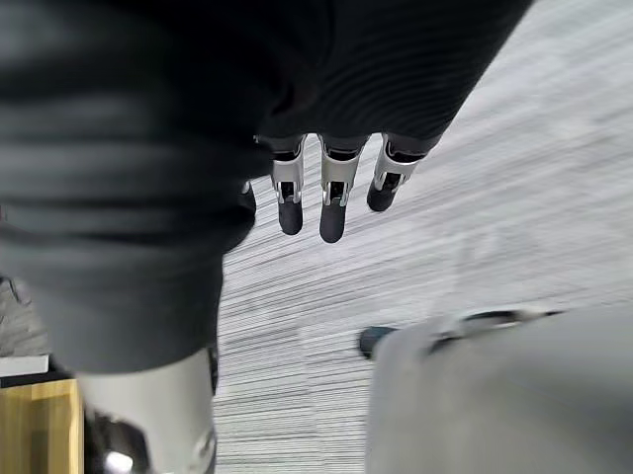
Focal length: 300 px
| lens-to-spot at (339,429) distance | 0.532 m |
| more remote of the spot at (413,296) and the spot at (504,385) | the spot at (413,296) |
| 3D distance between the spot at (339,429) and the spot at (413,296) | 0.272 m |
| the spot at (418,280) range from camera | 0.511 m |
